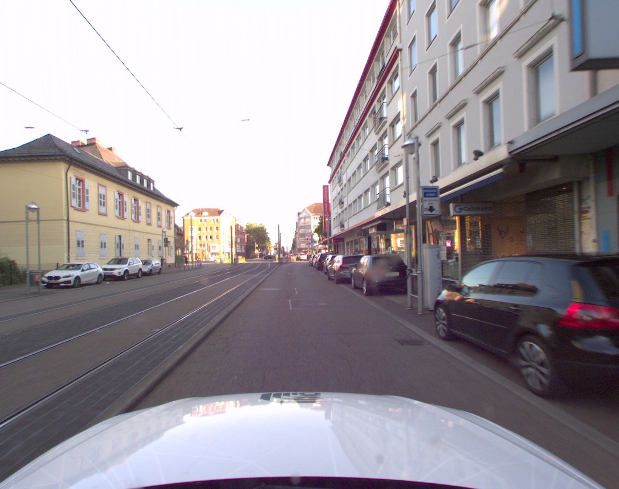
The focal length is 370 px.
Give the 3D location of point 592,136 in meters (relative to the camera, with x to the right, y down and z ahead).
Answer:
(5.18, -1.95, 7.23)

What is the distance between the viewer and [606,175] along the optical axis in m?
8.02

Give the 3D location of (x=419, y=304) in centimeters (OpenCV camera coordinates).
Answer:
(262, 144, 911)

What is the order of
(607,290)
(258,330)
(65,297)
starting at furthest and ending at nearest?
(65,297), (258,330), (607,290)

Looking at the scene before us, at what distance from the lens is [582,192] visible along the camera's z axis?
8804 millimetres

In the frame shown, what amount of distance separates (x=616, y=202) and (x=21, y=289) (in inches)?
991

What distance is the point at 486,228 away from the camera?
14.6 m

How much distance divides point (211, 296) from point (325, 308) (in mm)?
4853

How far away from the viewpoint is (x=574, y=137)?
7219 mm

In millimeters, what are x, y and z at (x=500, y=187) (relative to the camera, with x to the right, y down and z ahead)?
(5264, -1570, 10745)

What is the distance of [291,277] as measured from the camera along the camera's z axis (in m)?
25.0

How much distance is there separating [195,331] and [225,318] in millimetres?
1919

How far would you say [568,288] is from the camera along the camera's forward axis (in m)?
3.73

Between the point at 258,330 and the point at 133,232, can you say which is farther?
the point at 133,232

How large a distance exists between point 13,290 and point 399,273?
2035 centimetres

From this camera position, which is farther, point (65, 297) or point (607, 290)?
point (65, 297)

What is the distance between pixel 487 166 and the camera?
9.30m

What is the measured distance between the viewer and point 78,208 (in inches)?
1097

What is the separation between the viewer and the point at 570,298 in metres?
3.66

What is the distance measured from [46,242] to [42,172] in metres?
5.00

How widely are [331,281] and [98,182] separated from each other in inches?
909

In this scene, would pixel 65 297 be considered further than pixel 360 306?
Yes

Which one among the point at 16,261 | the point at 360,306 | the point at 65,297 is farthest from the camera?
the point at 16,261
